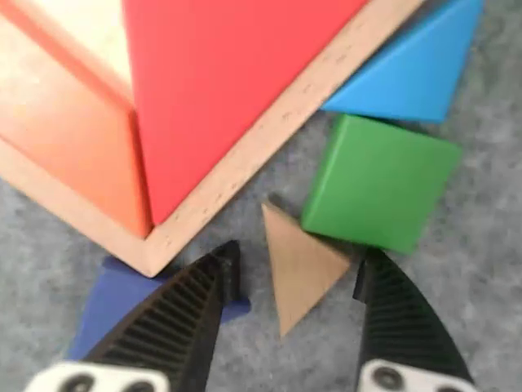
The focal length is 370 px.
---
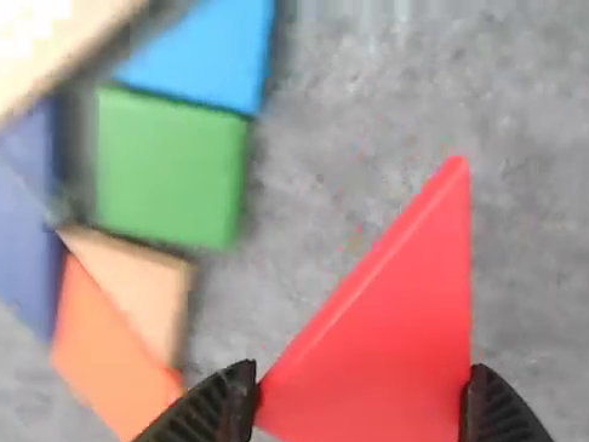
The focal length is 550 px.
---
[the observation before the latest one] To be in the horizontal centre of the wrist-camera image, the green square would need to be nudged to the left.
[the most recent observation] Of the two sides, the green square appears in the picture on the left.
